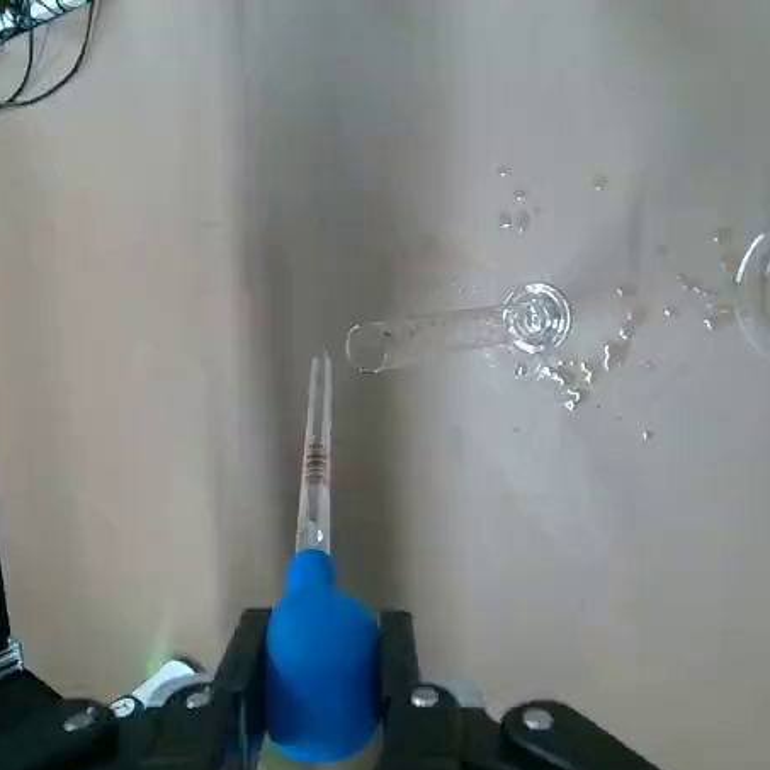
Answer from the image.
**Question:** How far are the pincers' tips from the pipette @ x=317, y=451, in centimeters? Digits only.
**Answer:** 8.0

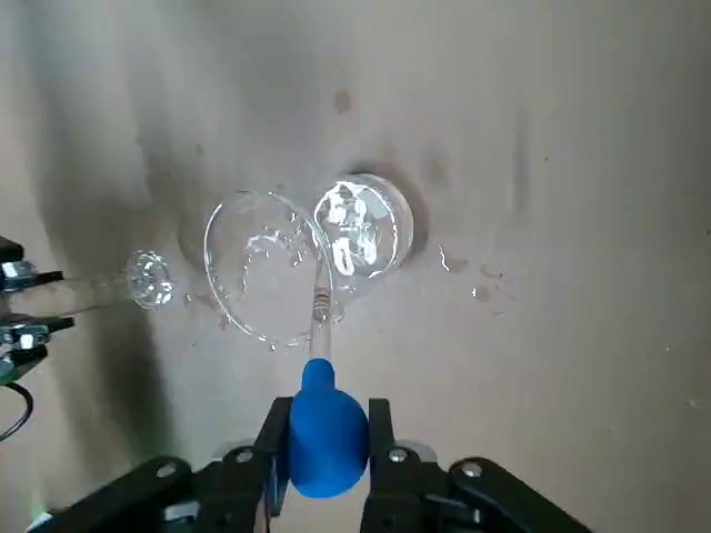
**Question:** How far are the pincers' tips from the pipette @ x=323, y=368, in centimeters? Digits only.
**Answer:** 1.8

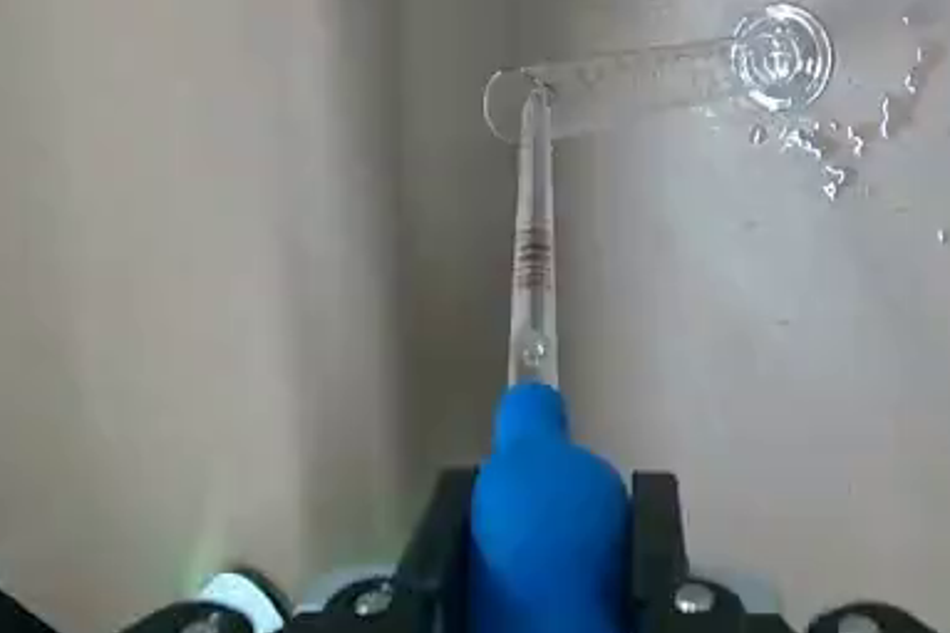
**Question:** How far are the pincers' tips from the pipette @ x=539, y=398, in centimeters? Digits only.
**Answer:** 1.9

